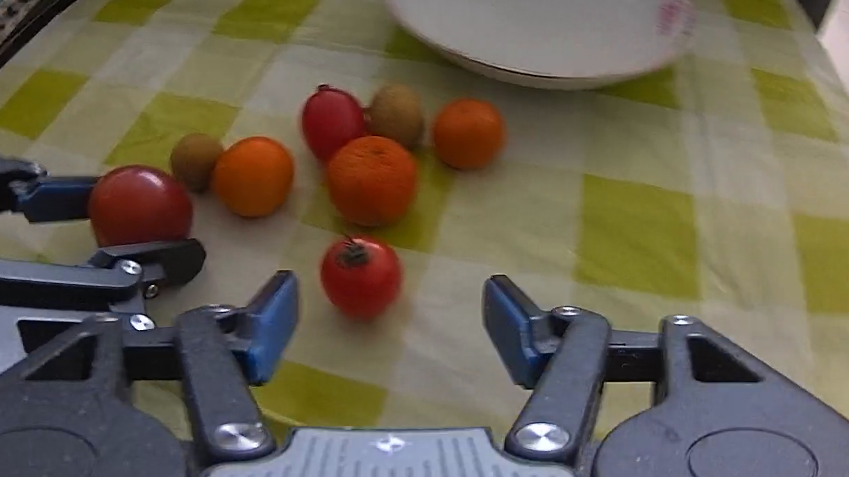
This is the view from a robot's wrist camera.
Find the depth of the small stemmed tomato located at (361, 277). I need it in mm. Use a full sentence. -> The range from the camera to the small stemmed tomato located at (361, 277) is 165 millimetres.
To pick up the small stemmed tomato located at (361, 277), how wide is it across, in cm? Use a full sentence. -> Side to side, the width of the small stemmed tomato located at (361, 277) is about 2.9 centimetres.
